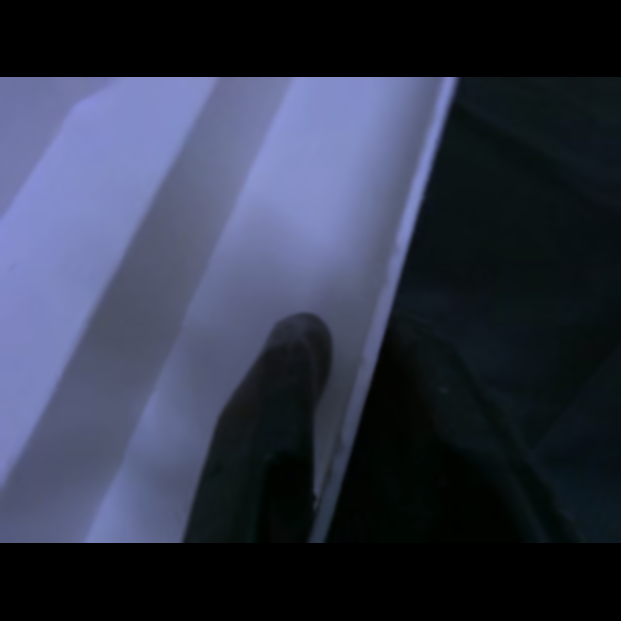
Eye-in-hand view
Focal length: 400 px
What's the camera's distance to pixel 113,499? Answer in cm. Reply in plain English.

The depth is 12.5 centimetres.

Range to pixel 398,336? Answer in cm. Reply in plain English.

7.3 centimetres, roughly.

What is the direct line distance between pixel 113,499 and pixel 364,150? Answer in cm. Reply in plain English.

About 15.2 centimetres apart.

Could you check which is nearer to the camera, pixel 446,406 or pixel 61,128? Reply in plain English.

The closer one is pixel 446,406.

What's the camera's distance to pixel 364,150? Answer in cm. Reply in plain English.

Close to 15.5 centimetres.

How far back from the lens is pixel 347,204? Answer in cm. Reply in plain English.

15.1 centimetres.

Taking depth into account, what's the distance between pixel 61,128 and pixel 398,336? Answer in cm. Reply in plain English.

Around 20.3 centimetres.

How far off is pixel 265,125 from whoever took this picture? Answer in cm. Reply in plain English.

Its depth is about 17.4 centimetres.

